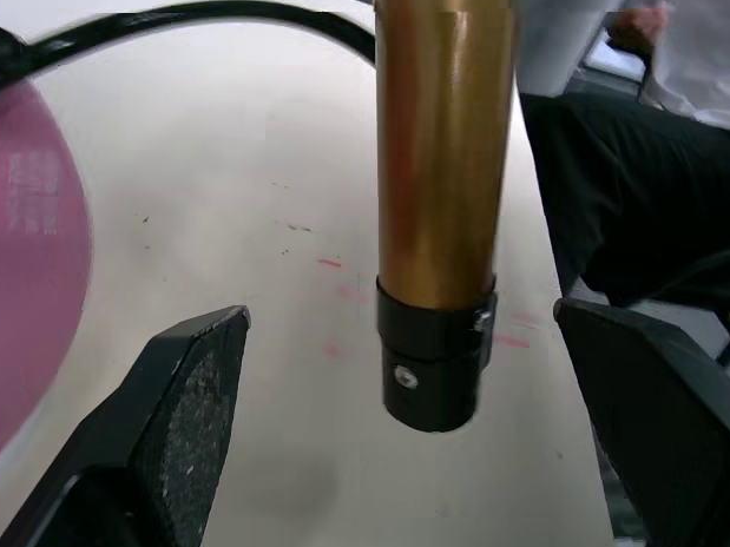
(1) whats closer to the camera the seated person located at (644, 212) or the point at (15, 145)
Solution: point at (15, 145)
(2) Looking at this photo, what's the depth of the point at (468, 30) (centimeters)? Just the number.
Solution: 7.1
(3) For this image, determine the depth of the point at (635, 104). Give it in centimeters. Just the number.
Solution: 68.6
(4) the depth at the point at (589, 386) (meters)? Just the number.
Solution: 0.091
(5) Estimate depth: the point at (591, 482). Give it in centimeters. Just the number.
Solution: 18.4
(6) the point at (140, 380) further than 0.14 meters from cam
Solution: No.
